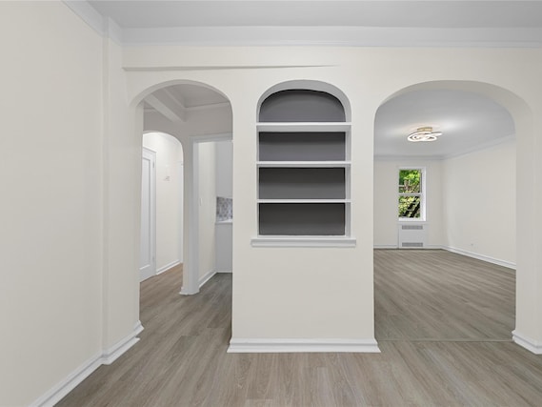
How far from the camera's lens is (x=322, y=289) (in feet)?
8.03

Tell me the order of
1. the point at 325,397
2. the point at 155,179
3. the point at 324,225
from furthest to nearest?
1. the point at 155,179
2. the point at 324,225
3. the point at 325,397

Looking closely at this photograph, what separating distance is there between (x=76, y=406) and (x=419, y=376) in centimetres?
226

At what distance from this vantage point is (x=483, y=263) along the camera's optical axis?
6.24 metres

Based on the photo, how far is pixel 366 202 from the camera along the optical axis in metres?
2.45

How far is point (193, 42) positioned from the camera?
250 centimetres

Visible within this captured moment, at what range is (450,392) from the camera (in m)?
1.88

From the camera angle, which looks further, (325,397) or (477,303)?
(477,303)

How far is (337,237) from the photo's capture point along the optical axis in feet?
8.12

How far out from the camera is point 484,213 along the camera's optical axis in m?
6.67

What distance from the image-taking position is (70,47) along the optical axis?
2042 millimetres

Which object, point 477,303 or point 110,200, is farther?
point 477,303

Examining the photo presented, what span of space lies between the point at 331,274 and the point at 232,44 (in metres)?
2.12

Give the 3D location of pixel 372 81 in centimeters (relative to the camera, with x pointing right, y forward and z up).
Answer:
(87, 246, 104)

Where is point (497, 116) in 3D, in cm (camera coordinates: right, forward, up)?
(369, 462, 141)

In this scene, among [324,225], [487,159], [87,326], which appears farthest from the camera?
[487,159]

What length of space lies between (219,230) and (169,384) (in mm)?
3466

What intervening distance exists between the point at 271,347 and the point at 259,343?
3.9 inches

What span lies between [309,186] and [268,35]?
4.36 ft

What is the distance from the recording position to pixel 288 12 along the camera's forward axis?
225 cm

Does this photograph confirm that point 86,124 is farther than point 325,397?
Yes

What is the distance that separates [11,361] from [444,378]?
266 centimetres

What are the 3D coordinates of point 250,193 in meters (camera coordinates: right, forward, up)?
(-0.17, 2.49, 0.09)
